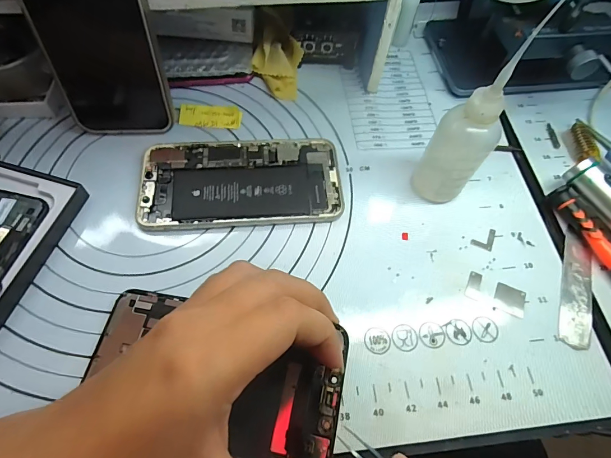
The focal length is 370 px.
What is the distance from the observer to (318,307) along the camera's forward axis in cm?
19.0

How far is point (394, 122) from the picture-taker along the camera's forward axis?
1.045ft

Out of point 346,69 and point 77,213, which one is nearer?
point 77,213

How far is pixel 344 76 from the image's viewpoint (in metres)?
0.340

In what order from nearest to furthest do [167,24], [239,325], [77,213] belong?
1. [239,325]
2. [77,213]
3. [167,24]

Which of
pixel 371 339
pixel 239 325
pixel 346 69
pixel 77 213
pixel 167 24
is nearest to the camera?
pixel 239 325

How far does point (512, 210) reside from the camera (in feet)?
0.920

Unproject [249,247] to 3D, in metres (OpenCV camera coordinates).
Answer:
(-0.040, 0.013, 0.258)

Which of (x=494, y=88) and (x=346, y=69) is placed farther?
(x=346, y=69)

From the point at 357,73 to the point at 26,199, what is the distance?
287mm

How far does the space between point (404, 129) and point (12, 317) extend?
0.315m

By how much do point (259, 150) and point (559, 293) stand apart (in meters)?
0.239

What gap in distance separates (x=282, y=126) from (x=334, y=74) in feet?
0.267

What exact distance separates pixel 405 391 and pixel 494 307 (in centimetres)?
8.5

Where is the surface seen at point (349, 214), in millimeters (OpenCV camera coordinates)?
(33, -11, 273)

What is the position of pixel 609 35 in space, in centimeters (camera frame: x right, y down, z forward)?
(23.3, -14.8, 28.0)

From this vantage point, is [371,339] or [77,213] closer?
[371,339]

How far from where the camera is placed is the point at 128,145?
0.290 m

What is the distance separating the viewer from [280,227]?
0.873 ft

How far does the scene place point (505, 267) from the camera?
258mm

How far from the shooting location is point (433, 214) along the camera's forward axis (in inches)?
10.86

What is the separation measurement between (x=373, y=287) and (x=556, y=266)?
0.133m

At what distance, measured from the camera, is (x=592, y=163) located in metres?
0.261
